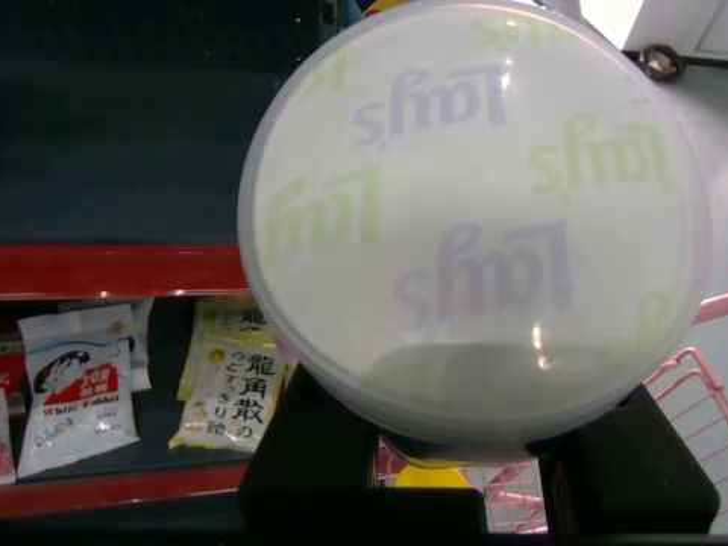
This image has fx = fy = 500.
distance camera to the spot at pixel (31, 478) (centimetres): 66.3
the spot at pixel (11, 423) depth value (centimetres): 69.0
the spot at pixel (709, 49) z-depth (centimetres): 335.7
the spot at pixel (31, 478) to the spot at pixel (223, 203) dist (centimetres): 50.2
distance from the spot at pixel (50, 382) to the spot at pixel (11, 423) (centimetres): 6.6
